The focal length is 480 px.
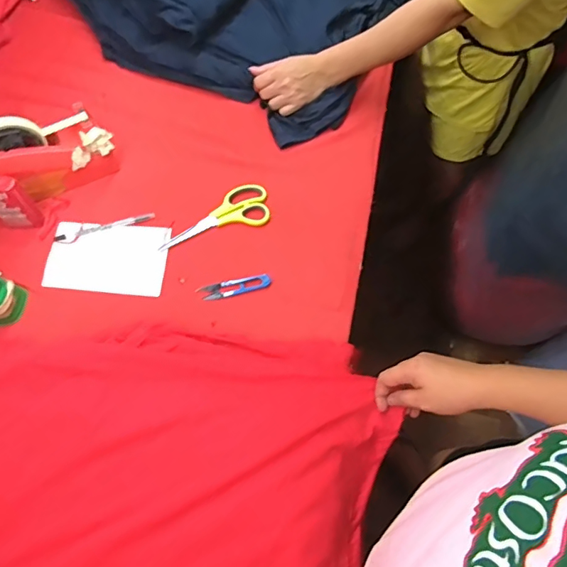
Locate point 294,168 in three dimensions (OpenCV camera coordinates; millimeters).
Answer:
(19, -191, 811)

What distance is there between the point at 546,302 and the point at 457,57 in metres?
0.67

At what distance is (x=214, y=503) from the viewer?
0.56 metres

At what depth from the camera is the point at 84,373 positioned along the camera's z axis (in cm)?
60.3

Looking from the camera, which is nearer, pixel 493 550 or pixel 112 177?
pixel 493 550

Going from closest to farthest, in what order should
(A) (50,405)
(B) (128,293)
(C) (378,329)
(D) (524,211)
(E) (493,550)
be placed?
(E) (493,550), (A) (50,405), (B) (128,293), (D) (524,211), (C) (378,329)

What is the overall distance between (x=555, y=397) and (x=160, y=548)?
453mm

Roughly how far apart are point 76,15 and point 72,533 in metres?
0.86

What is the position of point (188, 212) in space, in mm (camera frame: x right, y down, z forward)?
(-147, -111, 768)

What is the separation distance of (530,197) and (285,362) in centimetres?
65.8

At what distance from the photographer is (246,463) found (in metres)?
0.58

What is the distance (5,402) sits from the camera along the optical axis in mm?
571

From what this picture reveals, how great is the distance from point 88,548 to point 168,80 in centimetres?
72.3

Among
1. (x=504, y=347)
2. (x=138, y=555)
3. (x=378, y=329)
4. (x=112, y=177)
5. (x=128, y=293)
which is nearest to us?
(x=138, y=555)

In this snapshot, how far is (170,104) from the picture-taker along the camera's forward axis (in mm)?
844

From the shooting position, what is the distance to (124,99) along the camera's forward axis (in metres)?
0.85

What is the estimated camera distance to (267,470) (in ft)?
1.91

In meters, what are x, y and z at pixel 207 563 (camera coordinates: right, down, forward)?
(-0.085, 0.311, 0.530)

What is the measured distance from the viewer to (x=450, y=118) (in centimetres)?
110.4

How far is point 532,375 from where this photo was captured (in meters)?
0.51

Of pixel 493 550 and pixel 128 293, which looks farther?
pixel 128 293

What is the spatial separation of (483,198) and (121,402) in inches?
42.92
